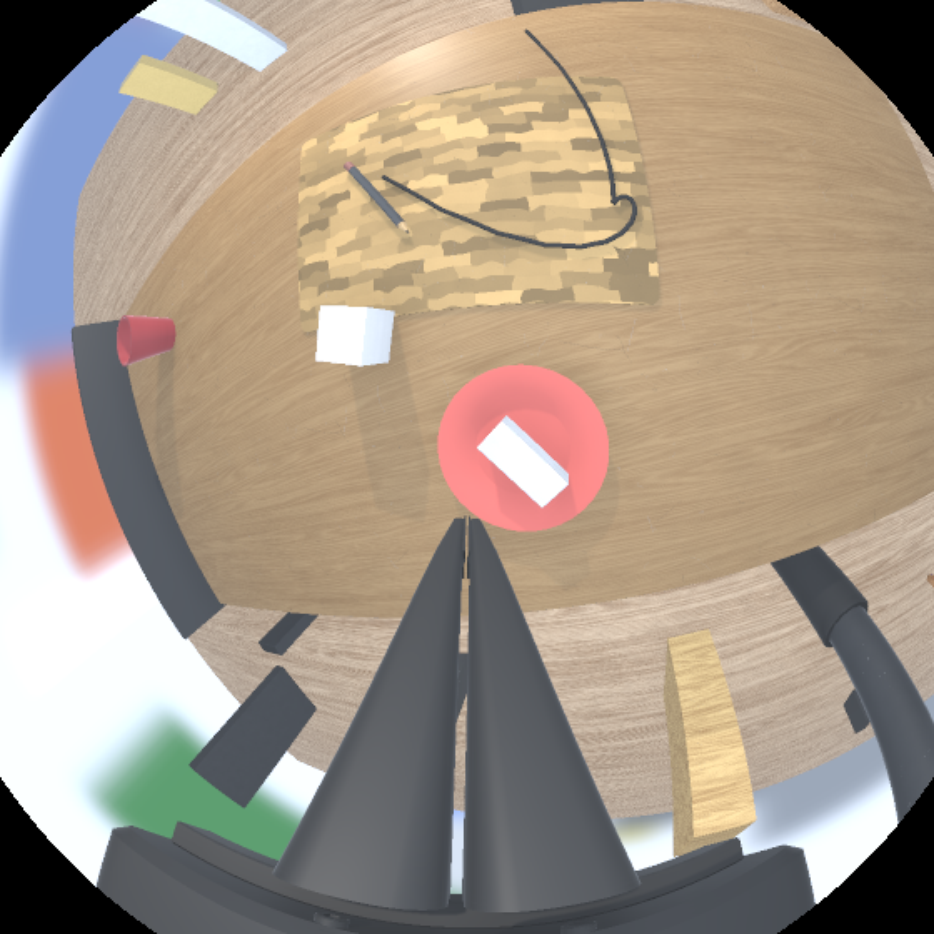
nearest to the jaws — the plate @ column 544, row 422 or the pencil @ column 376, row 195?
Answer:
plate
nearest to the jaws — the block @ column 354, row 336 or point column 252, row 312?
Answer:
block @ column 354, row 336
nearest to the jaws — the block @ column 524, row 462 or point column 784, row 276?
Answer:
block @ column 524, row 462
Determine if point column 491, row 75 is positioned left of the end effector. True or false?
Answer:
False
Guess how far point column 491, row 75 is from the lens. I need it in cm.
Answer:
18.8
